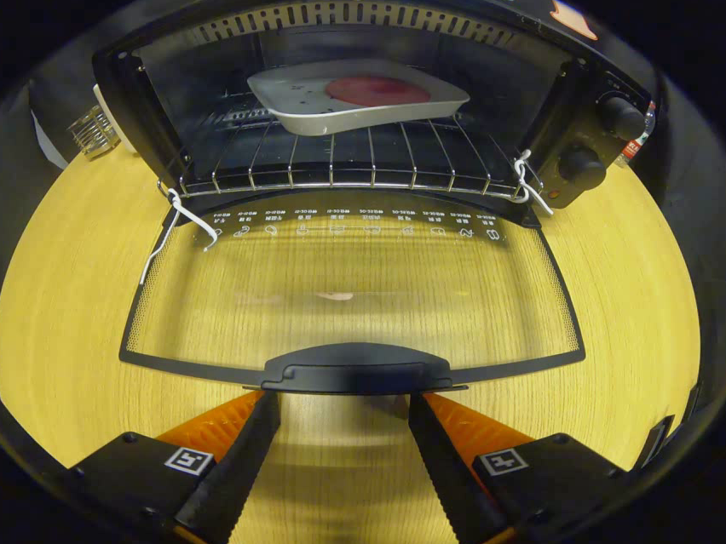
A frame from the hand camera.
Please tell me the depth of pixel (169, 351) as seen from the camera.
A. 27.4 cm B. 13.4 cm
B

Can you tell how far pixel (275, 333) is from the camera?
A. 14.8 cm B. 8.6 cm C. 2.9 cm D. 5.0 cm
A

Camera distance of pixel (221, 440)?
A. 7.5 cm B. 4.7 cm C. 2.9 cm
A

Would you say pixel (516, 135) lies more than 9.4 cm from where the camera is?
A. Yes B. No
A

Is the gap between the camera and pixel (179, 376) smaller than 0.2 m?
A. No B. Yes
B

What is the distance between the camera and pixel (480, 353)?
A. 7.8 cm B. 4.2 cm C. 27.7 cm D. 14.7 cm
D

